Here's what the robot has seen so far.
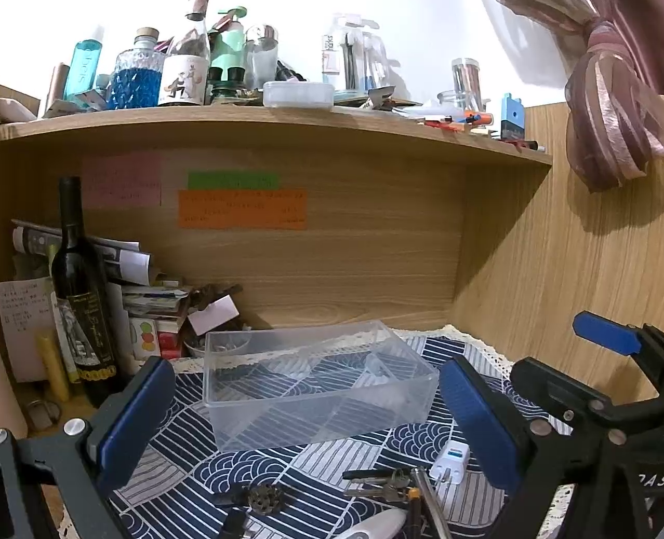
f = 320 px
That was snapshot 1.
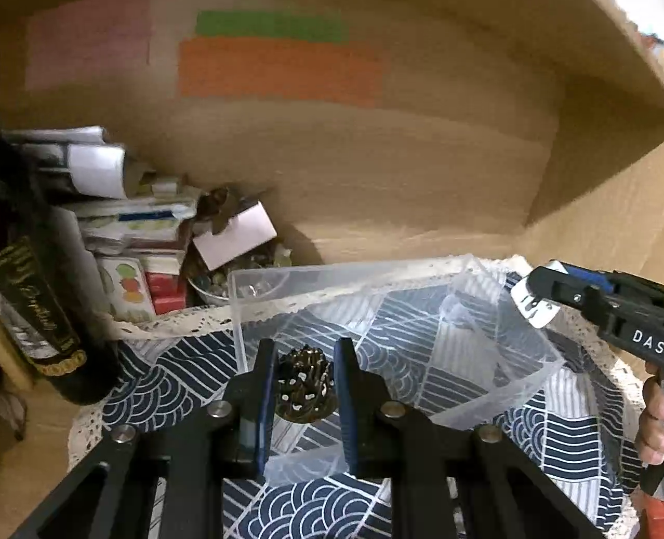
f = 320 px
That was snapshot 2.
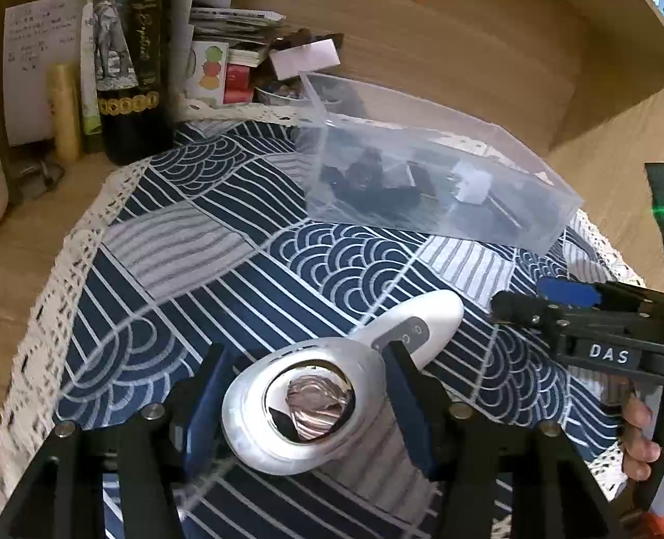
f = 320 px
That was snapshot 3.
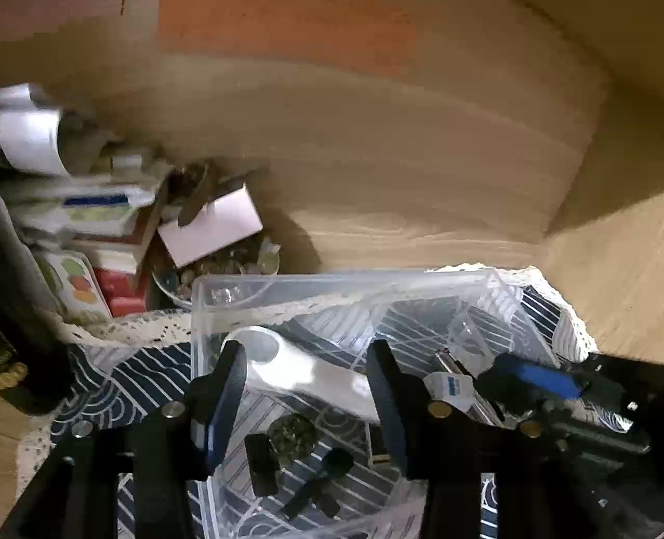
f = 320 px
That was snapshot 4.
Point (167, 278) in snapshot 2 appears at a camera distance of 24.0 cm.
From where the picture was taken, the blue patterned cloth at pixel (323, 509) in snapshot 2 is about 17.1 cm away.
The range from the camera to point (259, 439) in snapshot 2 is 6.8 cm.
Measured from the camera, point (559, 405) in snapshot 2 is 25.9 cm away.
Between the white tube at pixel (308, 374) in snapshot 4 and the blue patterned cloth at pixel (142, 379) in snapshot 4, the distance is 11.8 cm.
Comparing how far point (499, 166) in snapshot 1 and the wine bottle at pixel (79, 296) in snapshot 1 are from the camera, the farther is point (499, 166) in snapshot 1.
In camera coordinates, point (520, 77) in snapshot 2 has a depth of 31.2 cm.
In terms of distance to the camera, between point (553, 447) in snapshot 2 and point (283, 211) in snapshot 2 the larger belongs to point (283, 211) in snapshot 2.
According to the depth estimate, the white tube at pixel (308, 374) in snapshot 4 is 19.8 cm from the camera.
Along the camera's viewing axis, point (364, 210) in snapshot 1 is 53.6 cm out.
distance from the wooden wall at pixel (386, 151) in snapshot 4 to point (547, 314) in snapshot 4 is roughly 28.5 cm
